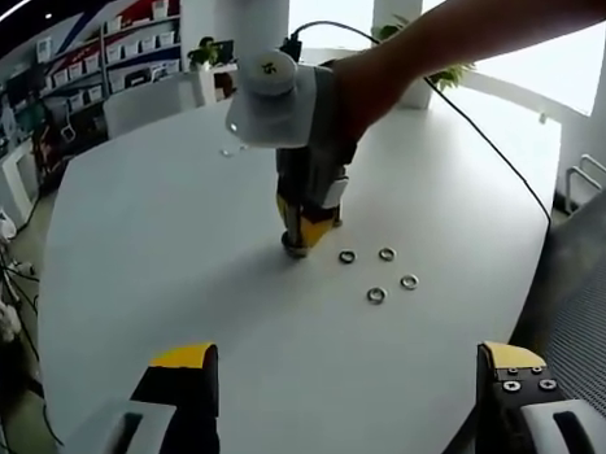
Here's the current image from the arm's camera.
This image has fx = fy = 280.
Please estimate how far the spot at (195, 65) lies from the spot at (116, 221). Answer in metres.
About 3.044 metres apart.
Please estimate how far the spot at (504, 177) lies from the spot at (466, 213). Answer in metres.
About 0.226 metres apart.
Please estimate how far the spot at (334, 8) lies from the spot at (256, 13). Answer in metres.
About 1.733 metres apart.
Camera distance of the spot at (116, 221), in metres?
Approximately 0.398 metres.
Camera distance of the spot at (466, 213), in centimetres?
The spot at (466, 213) sits about 37.3 centimetres away.
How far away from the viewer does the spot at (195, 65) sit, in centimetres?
About 262.0 centimetres from the camera.
